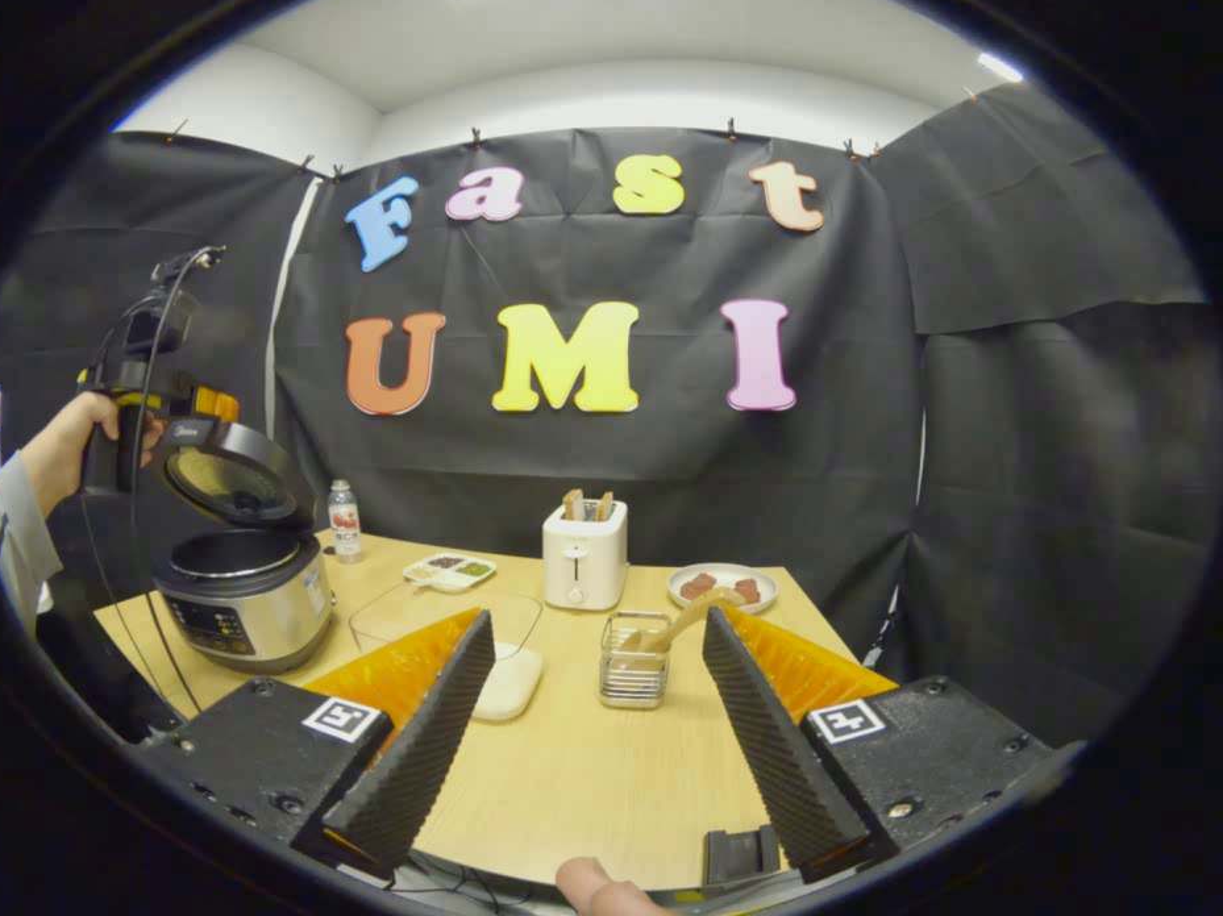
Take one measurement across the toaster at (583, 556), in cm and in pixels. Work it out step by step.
Real size ≈ 13.2 cm
Opposite edges: (543, 556), (625, 556)
Size in the image = 625 − 543 = 82 px
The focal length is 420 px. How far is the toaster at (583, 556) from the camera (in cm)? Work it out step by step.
Depth = focal length × real size / size in the image = 420 × 13.2 / 82 = 67.6 cm
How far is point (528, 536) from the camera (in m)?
0.978
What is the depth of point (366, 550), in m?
0.843
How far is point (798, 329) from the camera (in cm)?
87.1
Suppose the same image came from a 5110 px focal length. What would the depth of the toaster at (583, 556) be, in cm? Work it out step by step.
Depth = focal length × real size / size in the image = 5110 × 13.2 / 82 = 822.6 cm
